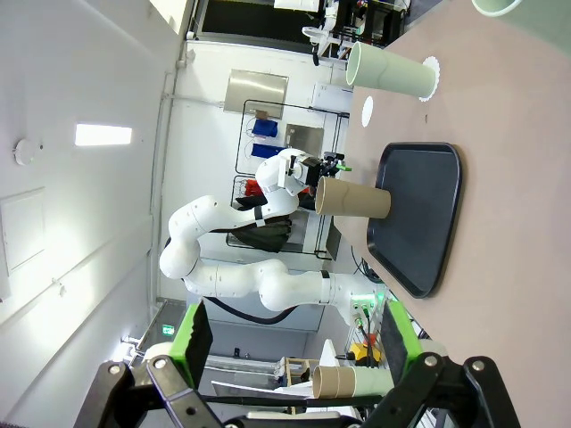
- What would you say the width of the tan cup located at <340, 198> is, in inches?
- 2.7 inches.
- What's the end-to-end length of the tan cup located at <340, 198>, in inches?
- 6.7 inches.
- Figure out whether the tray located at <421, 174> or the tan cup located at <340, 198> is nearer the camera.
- The tray.
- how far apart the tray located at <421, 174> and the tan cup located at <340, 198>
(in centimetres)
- 17.9 centimetres.
